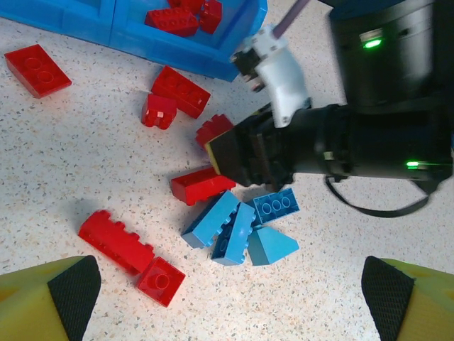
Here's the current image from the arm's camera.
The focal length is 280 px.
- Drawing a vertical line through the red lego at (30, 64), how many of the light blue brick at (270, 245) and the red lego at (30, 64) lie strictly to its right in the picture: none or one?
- one
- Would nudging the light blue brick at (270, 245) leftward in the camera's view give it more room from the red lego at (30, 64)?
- no
